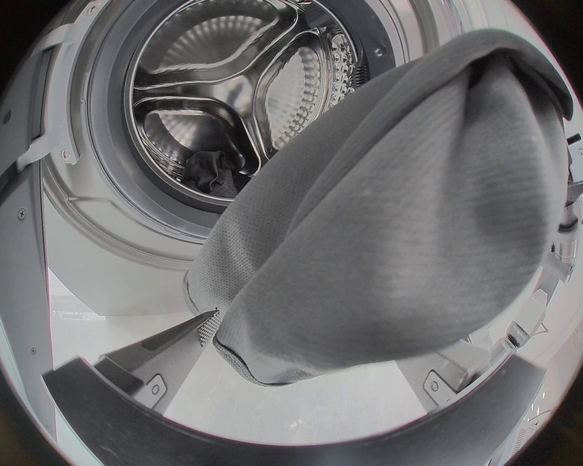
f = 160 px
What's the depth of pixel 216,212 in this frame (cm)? 22.2 cm
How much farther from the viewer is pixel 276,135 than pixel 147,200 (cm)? 29.0 cm
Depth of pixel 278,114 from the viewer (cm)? 35.5 cm
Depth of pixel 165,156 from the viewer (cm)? 27.8 cm
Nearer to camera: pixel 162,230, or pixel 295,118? pixel 162,230
